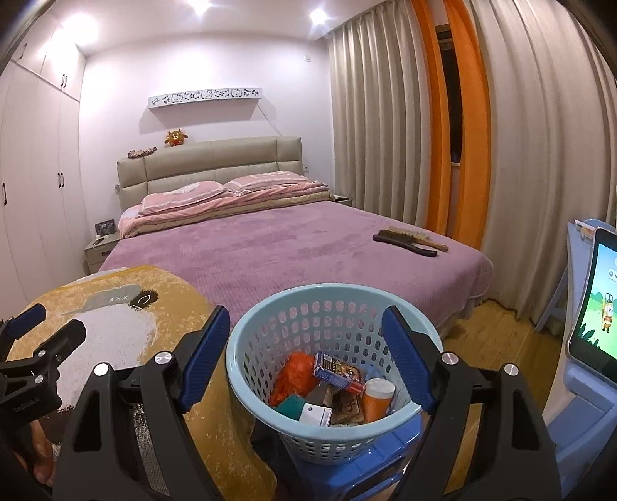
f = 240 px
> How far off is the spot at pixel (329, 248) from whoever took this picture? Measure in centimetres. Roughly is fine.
about 99 cm
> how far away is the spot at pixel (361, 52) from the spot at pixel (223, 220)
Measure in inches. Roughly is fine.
about 84 in
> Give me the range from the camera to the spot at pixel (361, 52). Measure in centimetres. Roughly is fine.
about 173 cm
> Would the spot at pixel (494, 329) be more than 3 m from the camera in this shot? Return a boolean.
false
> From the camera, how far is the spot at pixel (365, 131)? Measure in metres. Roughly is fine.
about 2.03 m
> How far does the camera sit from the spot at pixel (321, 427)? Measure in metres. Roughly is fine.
about 0.16 m
